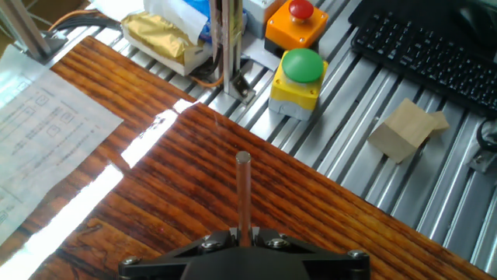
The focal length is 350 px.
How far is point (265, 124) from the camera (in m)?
0.55
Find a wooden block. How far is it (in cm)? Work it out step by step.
Position in the image: (408, 127)
Opposite edges: (384, 152), (423, 111)
Size in the image = √((423 − 384)² + (152 − 111)²) = 57 px
Real size ≈ 8.0 cm
Depth = focal length × real size ÷ size in the image = 350 × 8.0 ÷ 57 = 49.1 cm
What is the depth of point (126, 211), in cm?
47.5
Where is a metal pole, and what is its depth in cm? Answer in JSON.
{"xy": [227, 43], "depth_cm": 47.2}
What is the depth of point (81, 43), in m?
0.60
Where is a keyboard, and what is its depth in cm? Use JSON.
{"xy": [420, 47], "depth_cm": 62.0}
